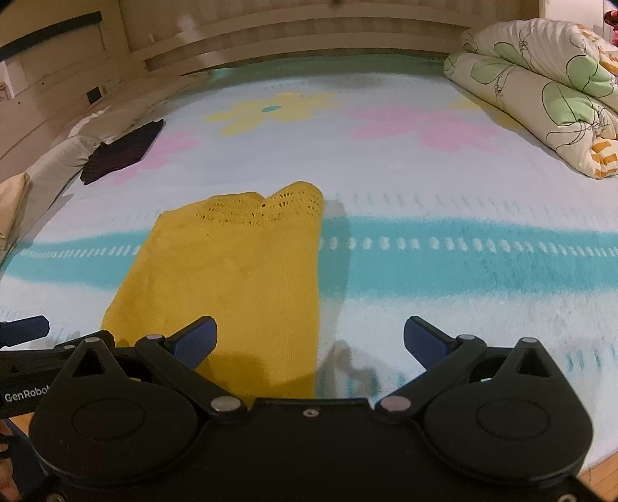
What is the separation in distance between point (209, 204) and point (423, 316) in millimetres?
282

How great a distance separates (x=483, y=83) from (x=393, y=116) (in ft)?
0.90

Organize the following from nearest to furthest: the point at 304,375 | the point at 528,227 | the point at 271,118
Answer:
the point at 304,375, the point at 528,227, the point at 271,118

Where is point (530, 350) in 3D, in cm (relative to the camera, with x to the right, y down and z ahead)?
(7.2, 3.0, 7.2)

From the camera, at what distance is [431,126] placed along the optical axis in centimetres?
46.9

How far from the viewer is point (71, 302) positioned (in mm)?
275

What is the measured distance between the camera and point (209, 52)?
0.95m

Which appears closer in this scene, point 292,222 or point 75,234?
point 292,222

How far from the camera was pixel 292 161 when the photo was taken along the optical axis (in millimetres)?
425

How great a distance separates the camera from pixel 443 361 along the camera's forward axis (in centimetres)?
7.5

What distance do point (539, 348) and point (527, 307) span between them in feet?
0.62

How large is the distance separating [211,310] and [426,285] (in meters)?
0.19

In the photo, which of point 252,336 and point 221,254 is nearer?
point 252,336

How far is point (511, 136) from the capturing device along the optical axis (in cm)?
43.0

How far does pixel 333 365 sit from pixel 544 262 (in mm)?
244

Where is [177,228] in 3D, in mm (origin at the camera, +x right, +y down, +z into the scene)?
(-162, -39, 328)

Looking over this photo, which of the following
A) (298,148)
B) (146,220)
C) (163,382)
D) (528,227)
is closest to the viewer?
(163,382)

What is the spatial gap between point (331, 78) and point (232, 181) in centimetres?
57.6

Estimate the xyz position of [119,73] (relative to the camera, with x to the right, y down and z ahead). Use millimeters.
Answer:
(-862, -847, 897)

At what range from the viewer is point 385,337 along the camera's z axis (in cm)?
22.0

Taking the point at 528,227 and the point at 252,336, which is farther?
the point at 528,227

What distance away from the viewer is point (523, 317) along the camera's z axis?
0.21 m

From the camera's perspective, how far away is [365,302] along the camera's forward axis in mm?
243
